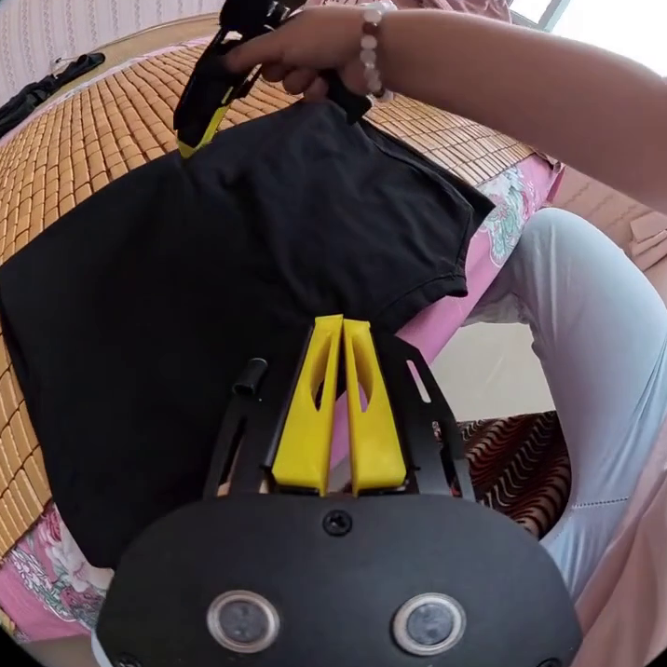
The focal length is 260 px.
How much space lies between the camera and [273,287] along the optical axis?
0.650ft

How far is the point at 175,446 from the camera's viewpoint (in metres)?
0.154

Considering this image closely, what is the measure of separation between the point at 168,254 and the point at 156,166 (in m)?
0.140

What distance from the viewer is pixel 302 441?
0.234ft

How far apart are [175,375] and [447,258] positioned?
10.21 inches

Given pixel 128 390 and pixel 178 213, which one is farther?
pixel 178 213

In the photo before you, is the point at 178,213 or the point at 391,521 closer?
the point at 391,521

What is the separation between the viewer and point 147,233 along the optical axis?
7.69 inches

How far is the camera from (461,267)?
0.238 meters

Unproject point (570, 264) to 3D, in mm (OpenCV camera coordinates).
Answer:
(323, -90, 258)

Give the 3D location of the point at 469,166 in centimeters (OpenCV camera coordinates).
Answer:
(22.0, -26.9, 33.5)

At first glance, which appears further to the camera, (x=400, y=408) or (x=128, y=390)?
(x=128, y=390)

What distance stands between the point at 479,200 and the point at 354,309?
231mm

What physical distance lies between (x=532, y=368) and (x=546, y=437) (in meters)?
0.894

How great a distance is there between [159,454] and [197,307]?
0.110 meters

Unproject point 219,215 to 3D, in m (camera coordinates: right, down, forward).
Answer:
(-0.105, -0.105, 0.211)

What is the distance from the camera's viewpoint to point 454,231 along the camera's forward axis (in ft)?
0.821

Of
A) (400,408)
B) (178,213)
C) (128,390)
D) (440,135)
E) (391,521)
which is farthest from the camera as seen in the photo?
(440,135)

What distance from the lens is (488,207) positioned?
0.273 meters

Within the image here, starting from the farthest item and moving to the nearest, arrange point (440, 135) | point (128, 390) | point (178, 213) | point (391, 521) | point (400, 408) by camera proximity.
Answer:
1. point (440, 135)
2. point (178, 213)
3. point (128, 390)
4. point (400, 408)
5. point (391, 521)

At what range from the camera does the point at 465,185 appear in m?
0.274

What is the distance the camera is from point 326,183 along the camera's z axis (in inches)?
9.45

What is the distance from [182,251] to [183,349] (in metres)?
0.085
